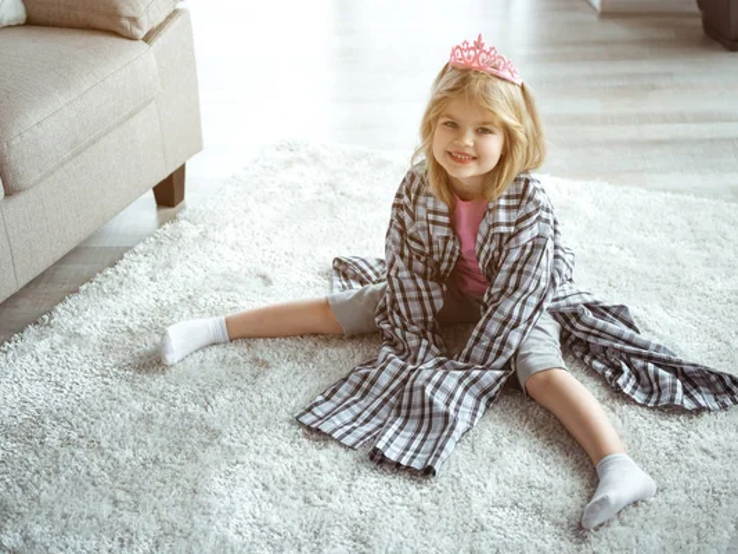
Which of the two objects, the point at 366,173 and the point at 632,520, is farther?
the point at 366,173

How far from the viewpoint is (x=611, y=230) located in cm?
241

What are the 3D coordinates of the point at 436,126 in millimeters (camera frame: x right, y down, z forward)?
(124, -274, 1790)

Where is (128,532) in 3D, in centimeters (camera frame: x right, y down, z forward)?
(-38, 40, 155)

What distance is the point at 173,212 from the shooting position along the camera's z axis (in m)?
2.60

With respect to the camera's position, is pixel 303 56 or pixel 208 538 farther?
pixel 303 56

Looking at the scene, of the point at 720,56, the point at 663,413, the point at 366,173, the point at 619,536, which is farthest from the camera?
the point at 720,56

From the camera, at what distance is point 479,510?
158cm

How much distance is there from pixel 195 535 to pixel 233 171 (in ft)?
4.82

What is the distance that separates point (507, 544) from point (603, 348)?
0.55 m

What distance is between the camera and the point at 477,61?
68.8 inches

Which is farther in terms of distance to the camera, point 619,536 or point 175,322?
point 175,322

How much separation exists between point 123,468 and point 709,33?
9.70 ft

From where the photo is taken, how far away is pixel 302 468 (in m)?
1.68

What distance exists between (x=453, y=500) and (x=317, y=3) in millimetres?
3247

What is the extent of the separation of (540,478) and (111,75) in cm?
130

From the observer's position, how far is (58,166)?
2.14m

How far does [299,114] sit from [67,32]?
997 millimetres

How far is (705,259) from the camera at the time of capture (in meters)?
2.27

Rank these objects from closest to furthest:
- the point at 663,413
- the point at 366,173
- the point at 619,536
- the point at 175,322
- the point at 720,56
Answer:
the point at 619,536 → the point at 663,413 → the point at 175,322 → the point at 366,173 → the point at 720,56

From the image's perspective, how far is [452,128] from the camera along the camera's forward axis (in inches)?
69.7

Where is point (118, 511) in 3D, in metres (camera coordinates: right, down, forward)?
(-0.41, 0.38, 1.59)

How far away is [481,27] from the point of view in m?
3.99
